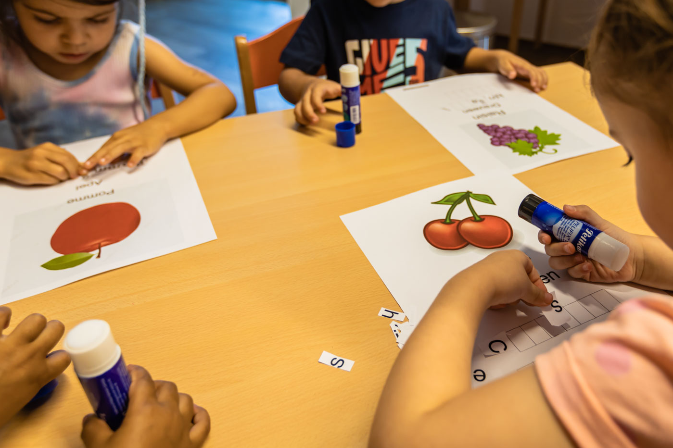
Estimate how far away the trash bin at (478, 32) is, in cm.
192.3
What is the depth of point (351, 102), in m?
0.756
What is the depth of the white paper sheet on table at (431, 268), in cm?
50.9
